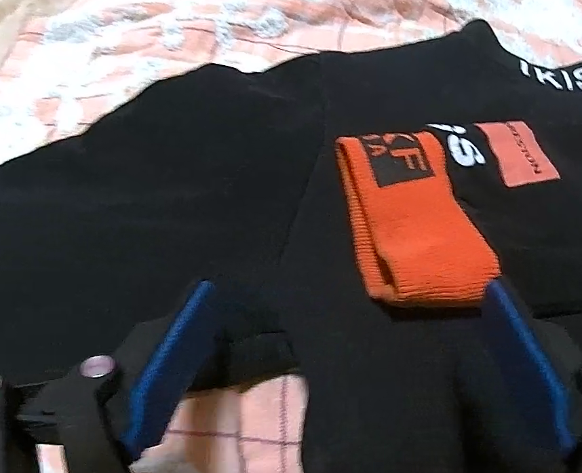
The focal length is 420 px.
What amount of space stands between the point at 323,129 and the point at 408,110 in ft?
0.165

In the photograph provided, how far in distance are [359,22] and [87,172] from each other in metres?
0.208

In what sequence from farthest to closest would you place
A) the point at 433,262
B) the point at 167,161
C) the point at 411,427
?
the point at 167,161 > the point at 433,262 > the point at 411,427

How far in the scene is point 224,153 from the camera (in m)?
0.184

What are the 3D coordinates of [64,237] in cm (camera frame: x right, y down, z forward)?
(-9.9, 0.4, 16.4)

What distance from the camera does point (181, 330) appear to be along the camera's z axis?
0.311ft

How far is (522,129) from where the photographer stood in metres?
0.212

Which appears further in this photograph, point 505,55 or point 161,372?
point 505,55

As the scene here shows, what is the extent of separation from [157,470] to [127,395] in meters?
0.078

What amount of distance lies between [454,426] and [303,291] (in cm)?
7.6

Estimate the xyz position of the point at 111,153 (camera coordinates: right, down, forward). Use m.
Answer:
(-0.087, -0.037, 0.185)

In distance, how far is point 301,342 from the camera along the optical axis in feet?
0.466

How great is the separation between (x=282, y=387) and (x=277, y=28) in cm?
21.6

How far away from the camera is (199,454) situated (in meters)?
0.132

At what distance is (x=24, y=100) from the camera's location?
8.40 inches

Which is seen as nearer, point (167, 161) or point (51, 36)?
point (167, 161)

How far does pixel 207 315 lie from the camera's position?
111 mm

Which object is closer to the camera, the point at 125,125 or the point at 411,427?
the point at 411,427

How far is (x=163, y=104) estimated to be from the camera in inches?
7.49

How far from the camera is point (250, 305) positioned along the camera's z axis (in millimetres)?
149

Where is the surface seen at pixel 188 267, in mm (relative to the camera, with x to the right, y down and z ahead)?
(-39, 12, 156)

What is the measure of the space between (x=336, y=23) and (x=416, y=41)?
5.9 cm

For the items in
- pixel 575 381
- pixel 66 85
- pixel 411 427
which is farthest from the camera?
pixel 66 85
